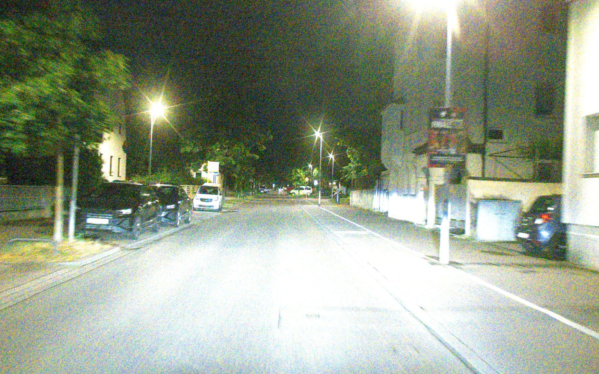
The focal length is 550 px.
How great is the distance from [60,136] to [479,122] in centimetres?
1621

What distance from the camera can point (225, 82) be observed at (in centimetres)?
4414

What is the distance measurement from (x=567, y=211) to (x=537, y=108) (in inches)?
553

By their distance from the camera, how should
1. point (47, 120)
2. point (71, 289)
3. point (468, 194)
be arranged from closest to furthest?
point (71, 289), point (47, 120), point (468, 194)

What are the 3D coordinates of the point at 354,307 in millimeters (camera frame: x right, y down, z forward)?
(709, 1490, 7195)

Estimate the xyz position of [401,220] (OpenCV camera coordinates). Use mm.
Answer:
(4766, 1492, 25858)

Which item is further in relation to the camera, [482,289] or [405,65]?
[405,65]

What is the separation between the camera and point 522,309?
682 centimetres

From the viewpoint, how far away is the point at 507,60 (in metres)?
22.0

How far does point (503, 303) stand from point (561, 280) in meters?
2.42

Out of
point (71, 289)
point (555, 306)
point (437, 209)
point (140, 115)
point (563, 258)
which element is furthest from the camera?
point (140, 115)

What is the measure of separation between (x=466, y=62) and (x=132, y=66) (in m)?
15.6

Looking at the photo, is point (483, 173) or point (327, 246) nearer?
point (327, 246)

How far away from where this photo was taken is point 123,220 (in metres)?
15.0

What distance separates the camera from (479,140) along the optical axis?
22010mm

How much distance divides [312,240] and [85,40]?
812 cm

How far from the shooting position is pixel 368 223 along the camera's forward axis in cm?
2369

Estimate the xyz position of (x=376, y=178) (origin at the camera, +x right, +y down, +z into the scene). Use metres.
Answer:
(5.12, -0.54, 37.10)

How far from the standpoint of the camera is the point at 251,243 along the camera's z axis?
15.1 meters

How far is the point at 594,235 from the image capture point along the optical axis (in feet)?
36.0

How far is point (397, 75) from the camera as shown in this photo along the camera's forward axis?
2983 centimetres

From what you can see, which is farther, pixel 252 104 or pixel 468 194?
pixel 252 104

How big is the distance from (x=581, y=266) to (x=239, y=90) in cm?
3771
